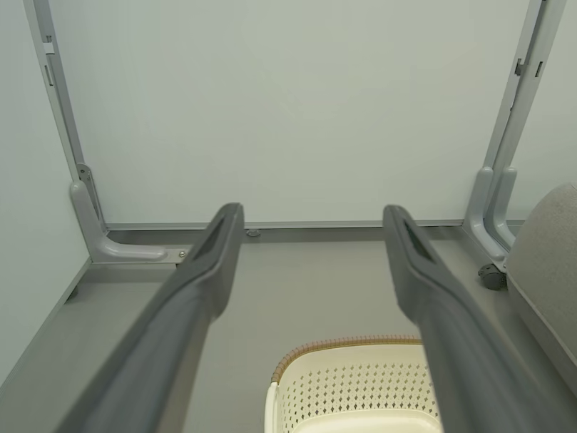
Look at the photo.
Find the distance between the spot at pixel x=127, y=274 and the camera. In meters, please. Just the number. 0.846
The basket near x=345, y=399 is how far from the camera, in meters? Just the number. 0.555
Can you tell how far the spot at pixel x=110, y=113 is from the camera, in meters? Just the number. 0.733
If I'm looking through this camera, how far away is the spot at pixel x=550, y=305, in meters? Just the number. 0.573
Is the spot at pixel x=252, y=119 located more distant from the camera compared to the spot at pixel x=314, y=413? yes
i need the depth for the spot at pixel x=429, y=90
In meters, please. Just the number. 0.750
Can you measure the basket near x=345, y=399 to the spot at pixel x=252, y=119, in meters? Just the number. 0.566
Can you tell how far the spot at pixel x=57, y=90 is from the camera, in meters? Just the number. 0.675
